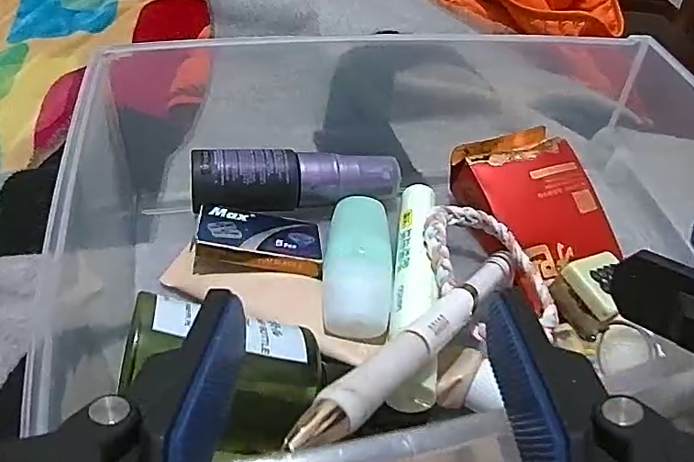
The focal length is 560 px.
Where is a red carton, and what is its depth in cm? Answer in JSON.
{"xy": [538, 201], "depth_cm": 23.0}
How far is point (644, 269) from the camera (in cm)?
12.7
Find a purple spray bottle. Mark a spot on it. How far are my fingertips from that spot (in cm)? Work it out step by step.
Where the fingertips would meet: pixel (368, 306), depth ≈ 13.1 cm
Purple spray bottle: pixel (295, 180), depth ≈ 22.7 cm
Forward = object depth - fingertip depth = 22.7 - 13.1 = 9.6 cm
Right of the fingertips ≈ -2.9 cm
Down from the fingertips ≈ -2.7 cm
Distance = √(forward² + right² + down²) = √(9.6² + (-2.9)² + (-2.7)²) = 10.4 cm
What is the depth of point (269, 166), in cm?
22.5
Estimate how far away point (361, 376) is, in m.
0.12
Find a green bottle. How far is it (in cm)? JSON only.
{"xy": [268, 357], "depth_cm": 14.0}
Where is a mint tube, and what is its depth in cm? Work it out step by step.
Pixel: (359, 269)
Edges: (322, 269), (391, 269)
Apparent size = 391 - 322 = 69 px
Physical size ≈ 2.5 cm
Depth = focal length · physical size / apparent size = 560 · 2.5 / 69 = 20.3 cm
